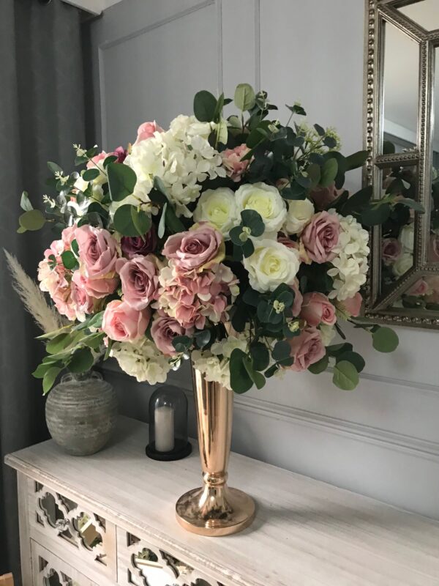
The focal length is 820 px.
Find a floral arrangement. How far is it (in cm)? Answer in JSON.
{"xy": [211, 250], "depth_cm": 122.7}
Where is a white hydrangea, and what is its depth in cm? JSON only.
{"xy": [176, 161], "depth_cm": 124.7}
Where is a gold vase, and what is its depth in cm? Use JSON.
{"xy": [215, 457], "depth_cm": 146.1}
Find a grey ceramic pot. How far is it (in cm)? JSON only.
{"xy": [81, 413], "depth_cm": 172.5}
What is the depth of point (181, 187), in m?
1.256
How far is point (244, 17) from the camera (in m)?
1.697
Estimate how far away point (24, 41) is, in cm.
193.8
